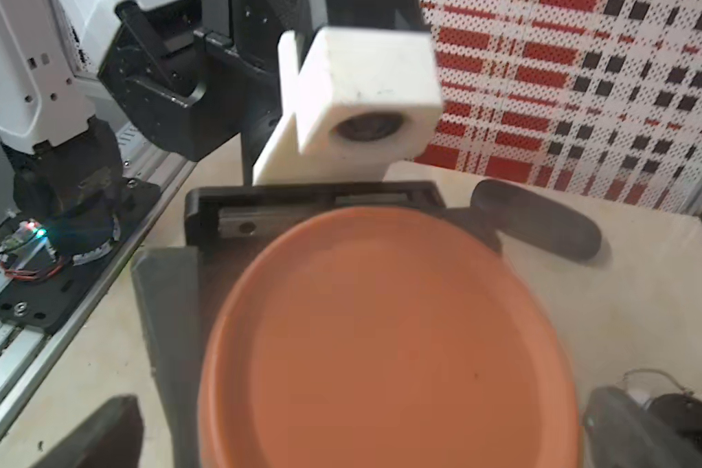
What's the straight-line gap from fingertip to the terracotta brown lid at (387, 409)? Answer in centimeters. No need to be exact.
Approximately 1 cm.

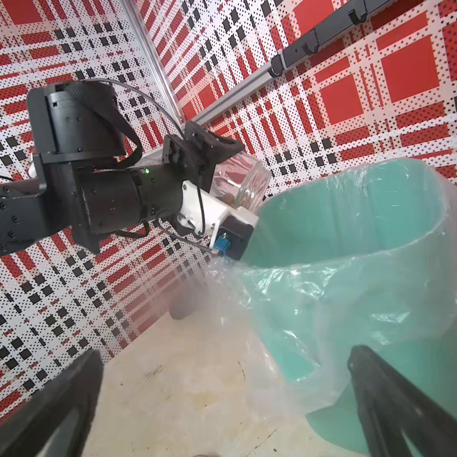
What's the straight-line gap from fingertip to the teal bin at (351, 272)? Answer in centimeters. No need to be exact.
Approximately 12 cm.

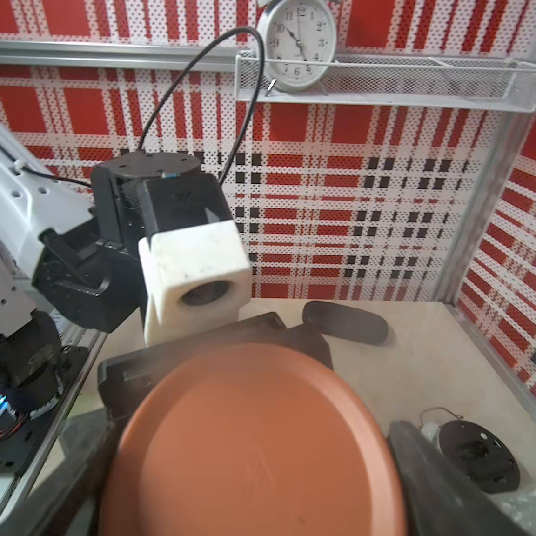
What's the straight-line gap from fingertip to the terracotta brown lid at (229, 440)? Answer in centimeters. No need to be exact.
Approximately 2 cm.

